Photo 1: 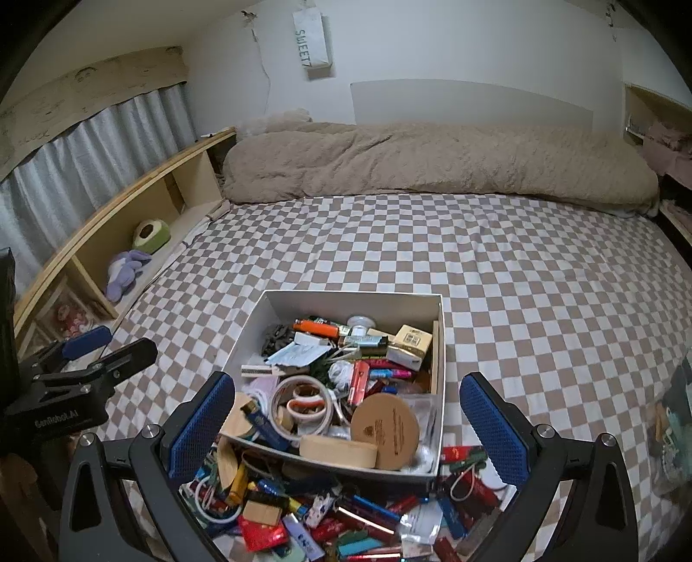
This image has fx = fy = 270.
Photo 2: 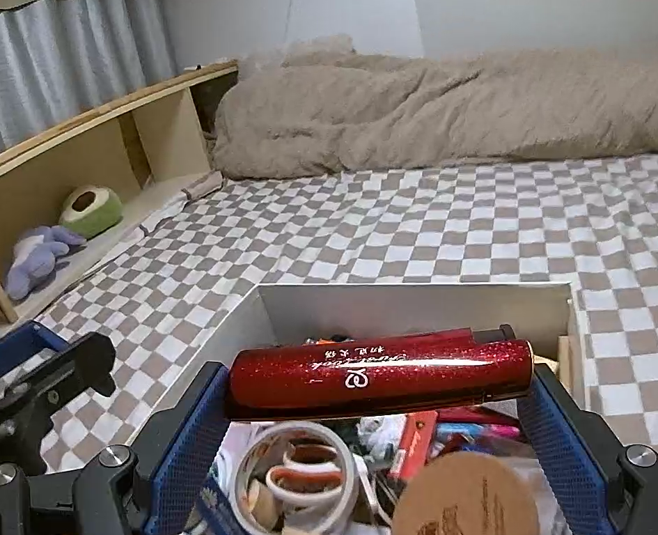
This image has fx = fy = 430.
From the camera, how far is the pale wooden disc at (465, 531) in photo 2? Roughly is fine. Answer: 0.18m.
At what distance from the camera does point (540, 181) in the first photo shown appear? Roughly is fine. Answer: 0.68m.
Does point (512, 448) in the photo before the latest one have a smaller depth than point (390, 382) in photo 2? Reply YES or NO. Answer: YES.
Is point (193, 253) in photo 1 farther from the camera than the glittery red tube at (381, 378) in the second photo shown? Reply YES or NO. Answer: YES.
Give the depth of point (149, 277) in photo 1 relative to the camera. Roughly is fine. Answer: 0.71m.
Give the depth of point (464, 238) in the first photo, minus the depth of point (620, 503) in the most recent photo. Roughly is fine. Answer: 0.60m.
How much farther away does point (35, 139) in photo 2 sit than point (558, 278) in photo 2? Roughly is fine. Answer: 0.18m.
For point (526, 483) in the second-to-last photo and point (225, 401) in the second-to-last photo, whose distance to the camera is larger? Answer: Point (225, 401) in the second-to-last photo.
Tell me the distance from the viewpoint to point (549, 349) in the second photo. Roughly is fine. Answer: 0.34m.
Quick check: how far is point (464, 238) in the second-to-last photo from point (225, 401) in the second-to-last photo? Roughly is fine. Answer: 0.70m.
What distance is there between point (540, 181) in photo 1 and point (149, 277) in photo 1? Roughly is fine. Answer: 1.36m.
